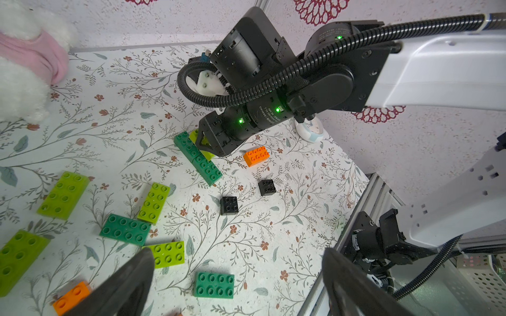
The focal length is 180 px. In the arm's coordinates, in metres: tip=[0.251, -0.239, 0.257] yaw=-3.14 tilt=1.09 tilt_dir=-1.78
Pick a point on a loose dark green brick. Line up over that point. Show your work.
Loose dark green brick: pixel (214, 284)
Spot straight below the gripper: (183, 272)
Gap right in the image ≈ 0.050 m
Gap up in the image ≈ -0.016 m
Image right, in the arm's axes = (cos(yaw), sin(yaw)) = (cos(-3.14), sin(-3.14)) = (-1.000, -0.002)
Image up, in the arm's axes = (-sin(yaw), cos(yaw)) = (0.002, -1.000)
Move = gap right × image right + gap up × image up = 0.050 × (-1.000, -0.002) + (-0.016) × (0.002, -1.000) = (-0.050, 0.016) m
Target = tip + move = (0.251, -0.239) + (-0.050, 0.016) = (0.201, -0.223) m
Distance to move = √((-0.050)² + 0.016²) = 0.052 m
Lined up already (within 0.02 m)? 0.052 ≥ 0.02, so no
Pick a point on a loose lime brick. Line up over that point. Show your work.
Loose lime brick: pixel (167, 255)
Spot straight below the gripper: (183, 272)
Gap right in the image ≈ -0.031 m
Gap up in the image ≈ 0.021 m
Image right, in the arm's axes = (cos(yaw), sin(yaw)) = (cos(-3.14), sin(-3.14)) = (-1.000, -0.002)
Image up, in the arm's axes = (-sin(yaw), cos(yaw)) = (0.002, -1.000)
Move = gap right × image right + gap up × image up = -0.031 × (-1.000, -0.002) + 0.021 × (0.002, -1.000) = (0.031, -0.021) m
Target = tip + move = (0.251, -0.239) + (0.031, -0.021) = (0.282, -0.260) m
Distance to move = √(0.031² + (-0.021)²) = 0.037 m
Lined up already (within 0.02 m)? 0.037 ≥ 0.02, so no
